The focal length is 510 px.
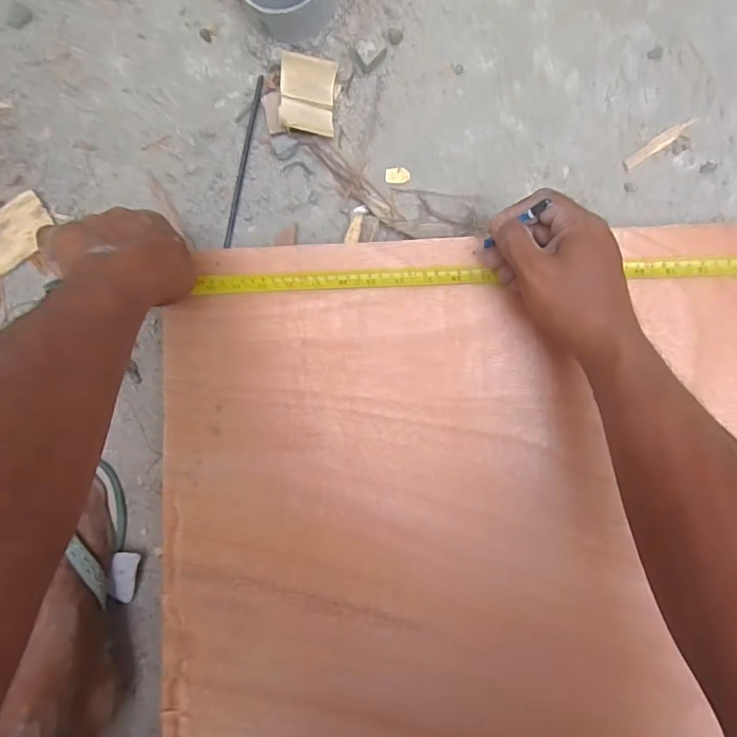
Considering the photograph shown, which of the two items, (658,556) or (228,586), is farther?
(228,586)

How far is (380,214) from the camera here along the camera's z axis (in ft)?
1.664

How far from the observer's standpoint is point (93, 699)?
0.455 m

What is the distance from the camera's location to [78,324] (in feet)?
0.927

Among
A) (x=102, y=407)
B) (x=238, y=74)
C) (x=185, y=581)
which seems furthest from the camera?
(x=238, y=74)

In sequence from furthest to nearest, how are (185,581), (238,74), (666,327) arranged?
(238,74)
(185,581)
(666,327)

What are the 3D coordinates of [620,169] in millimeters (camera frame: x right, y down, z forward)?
(239, -188, 487)

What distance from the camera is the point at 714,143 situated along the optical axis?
480 millimetres

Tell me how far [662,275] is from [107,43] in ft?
1.952

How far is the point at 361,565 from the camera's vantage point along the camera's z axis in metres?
0.458

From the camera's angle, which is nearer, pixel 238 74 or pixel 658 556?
pixel 658 556

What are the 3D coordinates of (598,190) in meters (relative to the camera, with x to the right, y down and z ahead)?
(0.220, -0.170, 0.491)

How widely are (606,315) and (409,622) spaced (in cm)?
30.7

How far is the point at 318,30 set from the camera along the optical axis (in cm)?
51.2

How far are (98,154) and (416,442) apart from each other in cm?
44.5

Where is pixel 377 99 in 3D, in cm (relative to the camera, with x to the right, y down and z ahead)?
(0.9, -26.8, 51.3)

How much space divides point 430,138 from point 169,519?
44.5cm

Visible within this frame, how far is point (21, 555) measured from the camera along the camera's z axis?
0.695 feet

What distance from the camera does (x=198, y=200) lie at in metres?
0.527

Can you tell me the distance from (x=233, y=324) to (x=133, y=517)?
0.234 m

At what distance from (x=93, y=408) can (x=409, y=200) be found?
0.355 meters

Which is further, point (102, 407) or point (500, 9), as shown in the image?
point (500, 9)

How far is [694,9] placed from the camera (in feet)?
1.592
